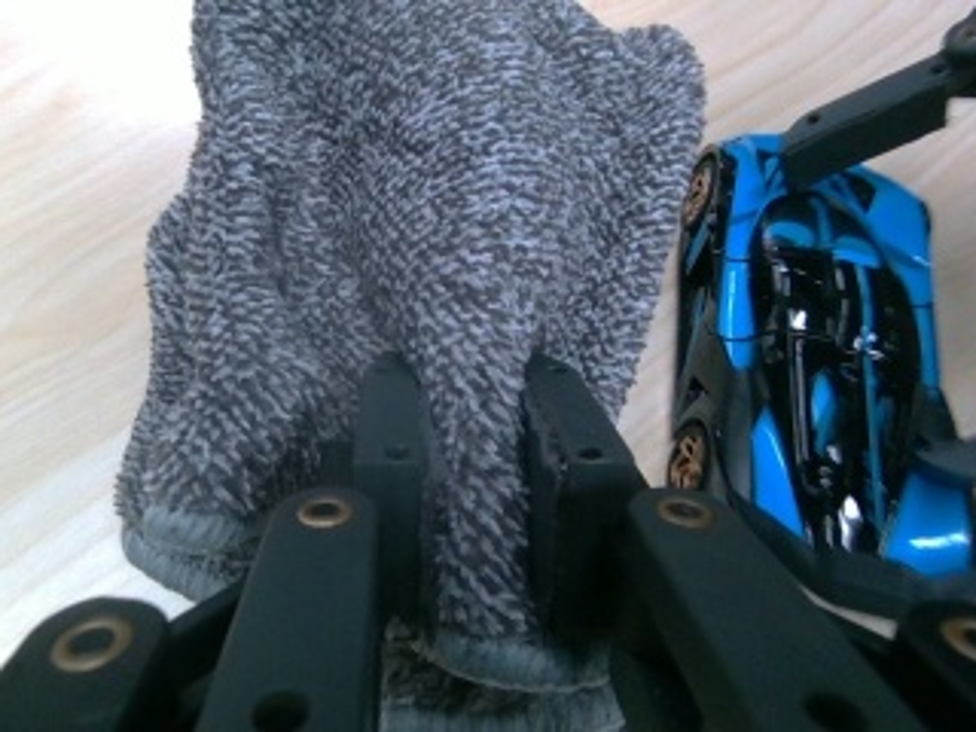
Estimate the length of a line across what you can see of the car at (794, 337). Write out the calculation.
True span ≈ 13.1 cm
Edges: (740, 139), (870, 610)
Apparent span = √((870 - 740)² + (610 - 139)²) = 489 px
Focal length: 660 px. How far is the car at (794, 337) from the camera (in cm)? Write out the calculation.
Depth = focal length × true span / apparent span = 660 × 13.1 / 489 = 17.7 cm
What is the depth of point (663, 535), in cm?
6.3
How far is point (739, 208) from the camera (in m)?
0.19
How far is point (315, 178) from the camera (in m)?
0.09
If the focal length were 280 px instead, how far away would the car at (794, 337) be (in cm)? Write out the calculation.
Depth = focal length × true span / apparent span = 280 × 13.1 / 489 = 7.5 cm
